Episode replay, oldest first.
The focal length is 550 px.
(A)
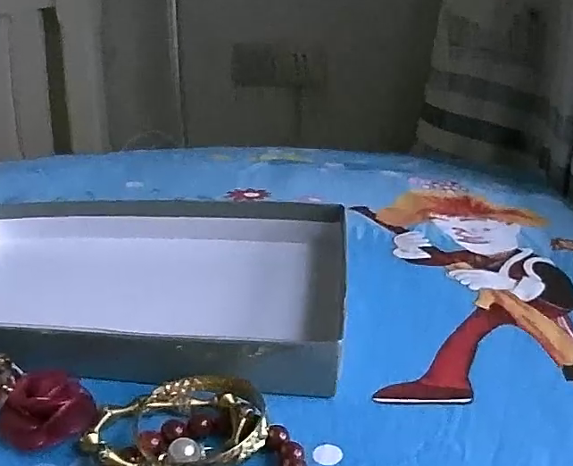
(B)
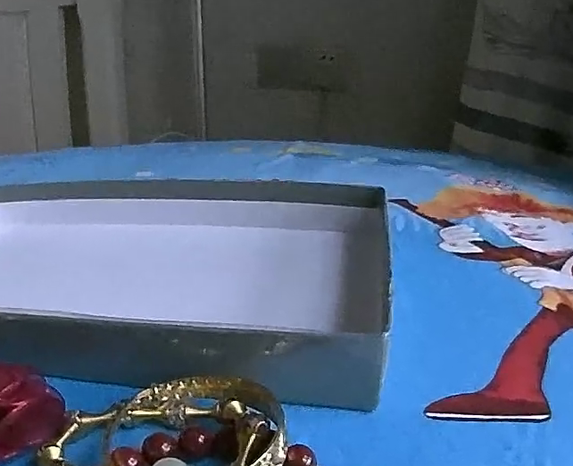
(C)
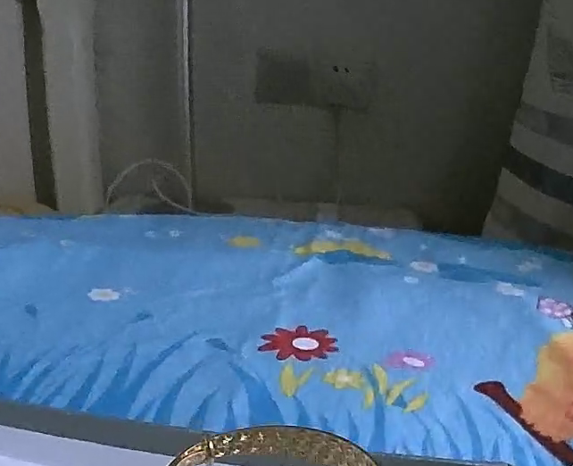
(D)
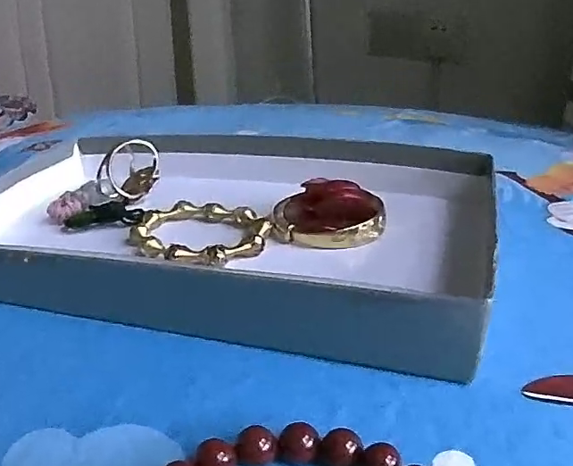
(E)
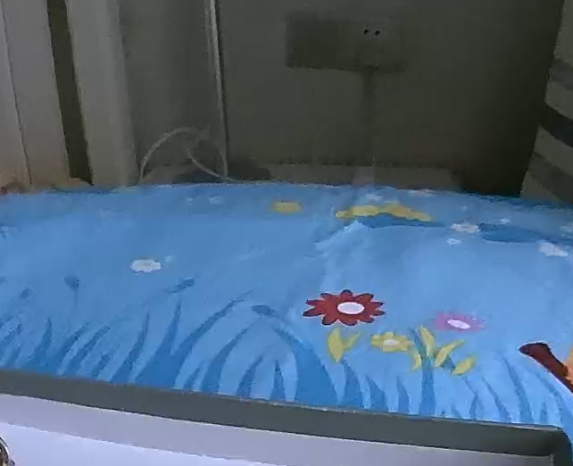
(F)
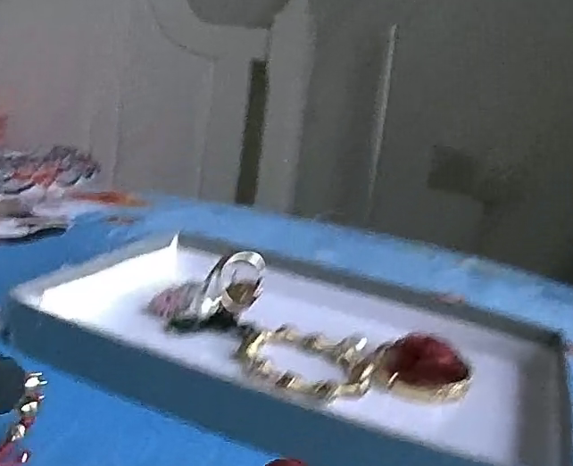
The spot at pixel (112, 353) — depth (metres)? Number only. 0.248
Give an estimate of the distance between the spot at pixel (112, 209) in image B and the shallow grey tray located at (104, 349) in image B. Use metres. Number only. 0.184
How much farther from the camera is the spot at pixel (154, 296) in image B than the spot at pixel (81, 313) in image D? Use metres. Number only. 0.049
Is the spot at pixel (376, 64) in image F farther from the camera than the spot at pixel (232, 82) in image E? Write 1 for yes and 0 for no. 1
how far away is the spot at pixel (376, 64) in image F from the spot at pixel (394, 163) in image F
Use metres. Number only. 0.201
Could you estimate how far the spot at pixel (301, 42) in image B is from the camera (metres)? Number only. 1.013
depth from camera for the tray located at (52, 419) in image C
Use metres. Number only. 0.186
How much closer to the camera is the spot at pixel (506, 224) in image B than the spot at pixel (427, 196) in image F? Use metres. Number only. 0.676
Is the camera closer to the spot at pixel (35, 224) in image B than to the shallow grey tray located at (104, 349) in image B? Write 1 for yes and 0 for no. 0
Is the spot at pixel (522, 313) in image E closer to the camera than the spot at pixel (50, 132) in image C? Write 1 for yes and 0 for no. 1
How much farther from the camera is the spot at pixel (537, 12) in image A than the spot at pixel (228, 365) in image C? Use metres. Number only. 0.426
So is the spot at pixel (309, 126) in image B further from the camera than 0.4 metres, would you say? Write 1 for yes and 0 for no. 1
